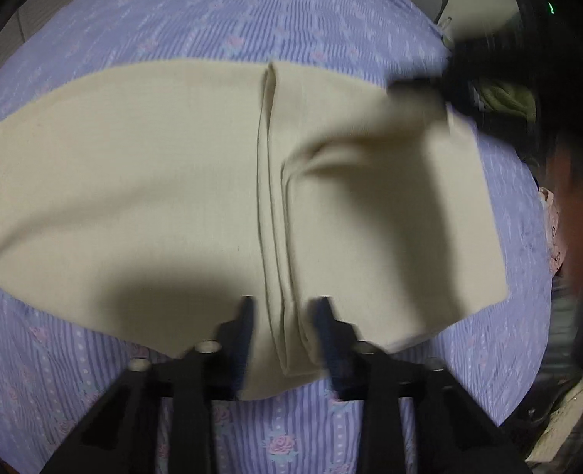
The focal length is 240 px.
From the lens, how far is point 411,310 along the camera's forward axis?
0.161 metres

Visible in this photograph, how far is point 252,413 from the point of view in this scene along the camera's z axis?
0.126 m

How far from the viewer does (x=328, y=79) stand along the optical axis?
0.187 metres

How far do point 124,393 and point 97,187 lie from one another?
0.139 metres

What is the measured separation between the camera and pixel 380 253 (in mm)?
169

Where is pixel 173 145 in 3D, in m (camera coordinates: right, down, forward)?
(-0.083, -0.065, 0.145)

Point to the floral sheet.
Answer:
[77, 387]

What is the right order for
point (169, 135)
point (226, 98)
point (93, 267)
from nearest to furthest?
1. point (93, 267)
2. point (169, 135)
3. point (226, 98)

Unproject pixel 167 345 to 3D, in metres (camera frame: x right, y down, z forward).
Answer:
(-0.074, 0.065, 0.118)

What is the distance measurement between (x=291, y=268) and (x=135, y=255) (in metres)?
0.099

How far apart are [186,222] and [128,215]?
40mm

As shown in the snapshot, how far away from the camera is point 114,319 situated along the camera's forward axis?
109mm

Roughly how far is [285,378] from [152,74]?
0.888ft

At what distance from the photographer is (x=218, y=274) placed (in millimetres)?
136

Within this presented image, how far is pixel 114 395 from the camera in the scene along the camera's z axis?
0.046 metres

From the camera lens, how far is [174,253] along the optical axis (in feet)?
0.426

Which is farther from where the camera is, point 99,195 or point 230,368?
point 99,195

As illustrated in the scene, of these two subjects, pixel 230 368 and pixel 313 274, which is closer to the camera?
pixel 230 368
